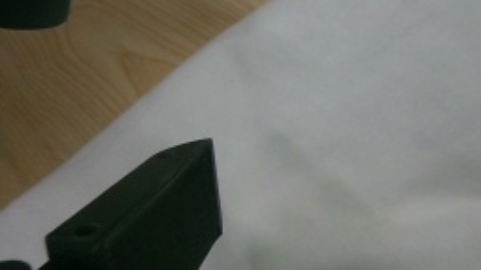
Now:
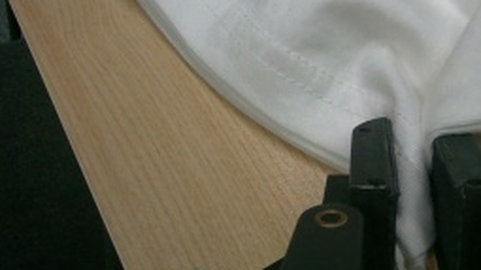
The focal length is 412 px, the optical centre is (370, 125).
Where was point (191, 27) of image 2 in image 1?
out of view
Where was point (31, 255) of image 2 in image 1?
out of view
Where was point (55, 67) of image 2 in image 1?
out of view
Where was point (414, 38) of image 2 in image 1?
out of view
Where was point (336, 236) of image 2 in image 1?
on the gripper
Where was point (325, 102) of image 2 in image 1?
out of view
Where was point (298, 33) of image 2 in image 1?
out of view
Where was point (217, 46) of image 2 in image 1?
out of view
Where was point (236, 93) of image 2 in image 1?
out of view
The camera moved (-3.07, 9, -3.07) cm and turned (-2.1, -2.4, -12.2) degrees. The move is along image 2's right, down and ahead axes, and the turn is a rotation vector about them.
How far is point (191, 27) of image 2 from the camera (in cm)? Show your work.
Match in image 1: out of view, so can't triangulate
Estimated depth ≈ 12.4 cm
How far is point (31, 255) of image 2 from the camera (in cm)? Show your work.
Match in image 1: out of view, so can't triangulate
Estimated depth ≈ 20.0 cm
